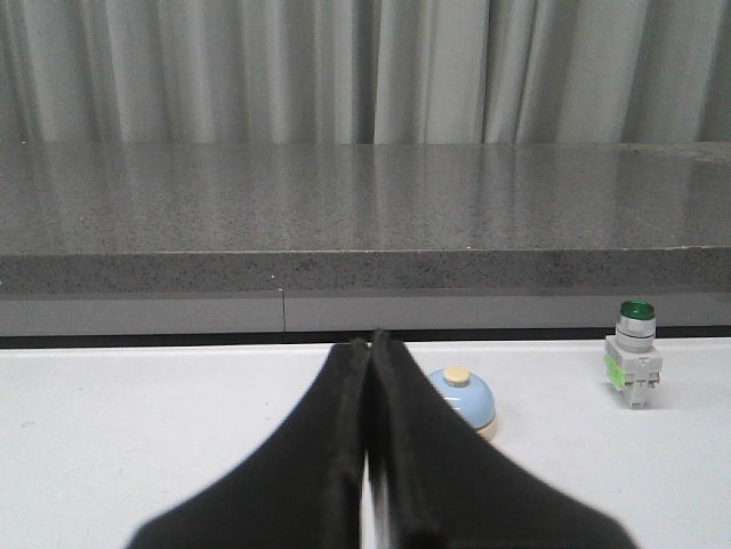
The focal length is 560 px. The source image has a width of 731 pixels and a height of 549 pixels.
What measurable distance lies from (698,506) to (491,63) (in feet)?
2.910

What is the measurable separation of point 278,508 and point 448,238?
0.497m

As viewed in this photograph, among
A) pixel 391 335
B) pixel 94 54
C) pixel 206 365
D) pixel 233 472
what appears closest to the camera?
pixel 233 472

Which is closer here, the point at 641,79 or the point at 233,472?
the point at 233,472

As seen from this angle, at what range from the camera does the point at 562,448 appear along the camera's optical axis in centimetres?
40.7

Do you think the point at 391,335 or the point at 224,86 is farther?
the point at 224,86

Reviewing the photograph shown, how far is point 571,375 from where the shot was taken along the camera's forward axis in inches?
19.51

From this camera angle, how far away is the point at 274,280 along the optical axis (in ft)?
1.716

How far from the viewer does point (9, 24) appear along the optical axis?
3.392ft

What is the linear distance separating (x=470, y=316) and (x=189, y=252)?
0.276 m

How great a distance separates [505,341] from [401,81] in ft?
2.205

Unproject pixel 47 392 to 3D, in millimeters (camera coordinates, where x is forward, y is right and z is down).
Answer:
(471, -266, 120)

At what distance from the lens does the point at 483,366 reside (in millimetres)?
511

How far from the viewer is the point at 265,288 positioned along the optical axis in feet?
1.727

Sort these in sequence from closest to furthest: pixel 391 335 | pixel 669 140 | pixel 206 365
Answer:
pixel 206 365
pixel 391 335
pixel 669 140

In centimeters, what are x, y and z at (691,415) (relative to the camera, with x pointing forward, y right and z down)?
(44.0, 25.3, 13.0)

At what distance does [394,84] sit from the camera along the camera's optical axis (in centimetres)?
107.2

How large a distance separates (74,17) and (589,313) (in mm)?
1044

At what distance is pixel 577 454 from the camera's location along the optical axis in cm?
40.1

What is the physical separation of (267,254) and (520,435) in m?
0.262

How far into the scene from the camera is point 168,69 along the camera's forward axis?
3.547 feet

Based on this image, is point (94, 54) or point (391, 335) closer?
point (391, 335)

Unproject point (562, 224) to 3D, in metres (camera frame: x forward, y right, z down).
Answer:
(0.586, 0.204, -0.025)
